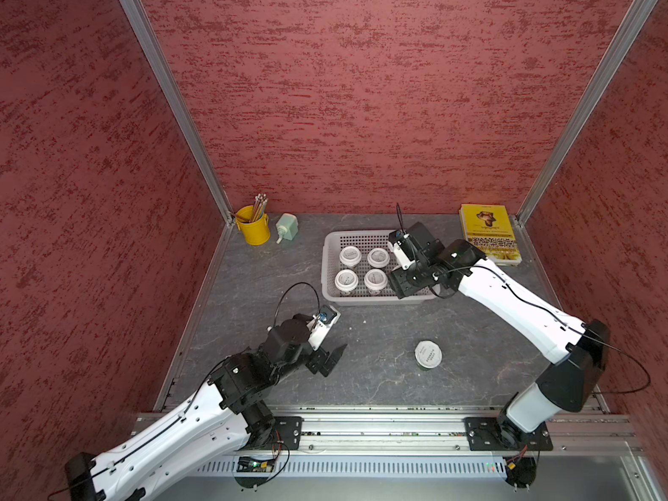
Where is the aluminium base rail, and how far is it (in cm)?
(356, 431), 76.8 cm
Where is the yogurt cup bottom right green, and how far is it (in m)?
(428, 353), 0.823 m
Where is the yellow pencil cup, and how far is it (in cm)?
(256, 232), 110.1 cm
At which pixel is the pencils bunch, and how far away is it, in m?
(260, 203), 1.042 m
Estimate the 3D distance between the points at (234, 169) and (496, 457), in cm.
115.9
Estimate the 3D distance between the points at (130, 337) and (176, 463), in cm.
35.8
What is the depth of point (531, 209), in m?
1.216
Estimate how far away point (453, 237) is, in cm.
117.0
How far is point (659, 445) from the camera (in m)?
0.697
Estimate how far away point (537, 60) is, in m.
0.824
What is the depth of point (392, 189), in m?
1.175
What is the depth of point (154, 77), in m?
0.827
